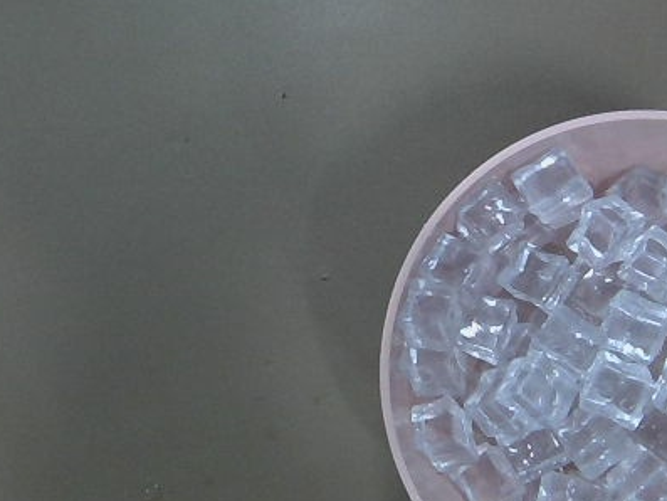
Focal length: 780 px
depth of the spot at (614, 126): 29.6cm
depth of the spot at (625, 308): 32.6cm
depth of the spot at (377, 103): 39.1cm
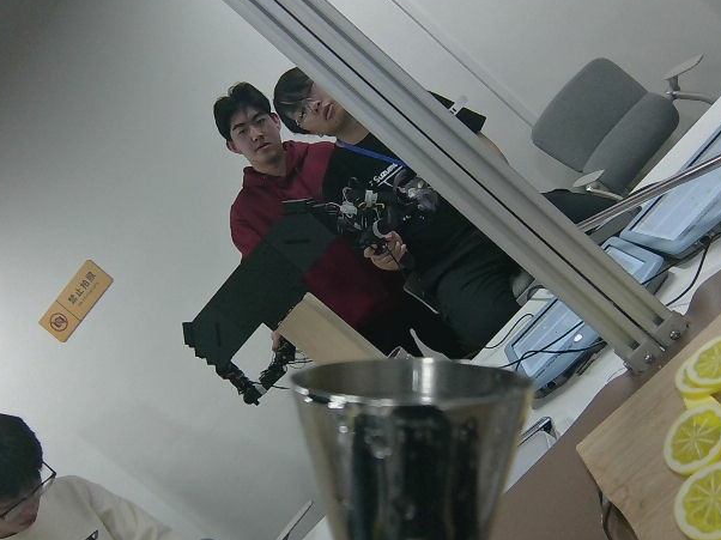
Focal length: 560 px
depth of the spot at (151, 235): 249.2cm
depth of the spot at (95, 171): 246.5cm
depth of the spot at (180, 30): 239.5cm
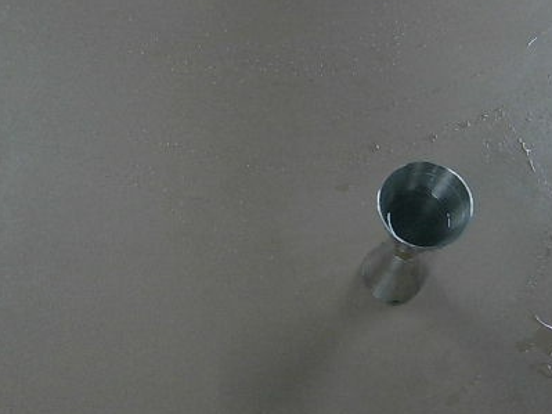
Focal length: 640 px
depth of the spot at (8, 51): 49.6cm
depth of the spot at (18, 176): 45.2cm
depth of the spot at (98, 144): 46.2cm
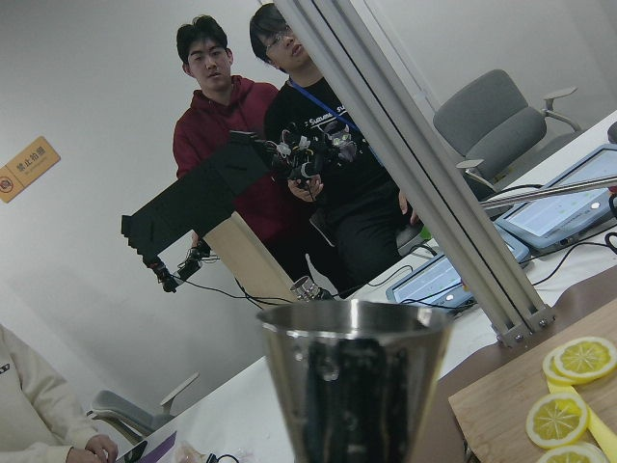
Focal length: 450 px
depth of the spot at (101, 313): 250.7cm
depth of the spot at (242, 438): 100.9cm
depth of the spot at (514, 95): 213.1cm
